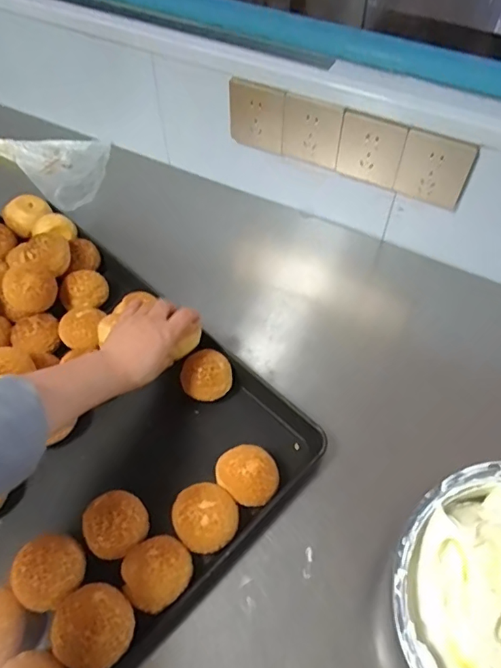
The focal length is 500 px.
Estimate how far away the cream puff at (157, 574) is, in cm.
47.8
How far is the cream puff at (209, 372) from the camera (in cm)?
61.3
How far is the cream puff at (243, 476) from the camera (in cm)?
53.6
